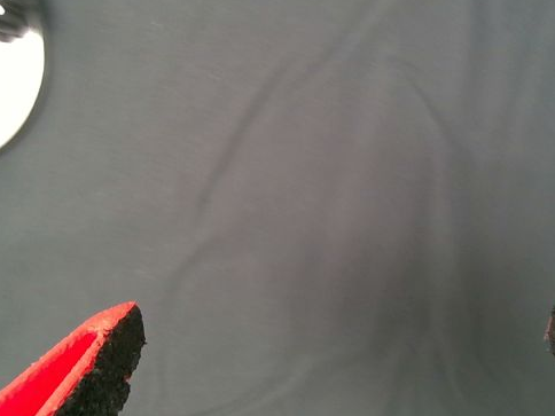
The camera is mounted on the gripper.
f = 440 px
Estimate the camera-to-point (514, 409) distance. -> ~0.254 m
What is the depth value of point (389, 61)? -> ~0.239 m
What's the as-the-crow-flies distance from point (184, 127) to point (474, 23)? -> ~0.169 m
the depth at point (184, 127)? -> ~0.250 m
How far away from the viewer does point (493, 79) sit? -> ~0.237 m
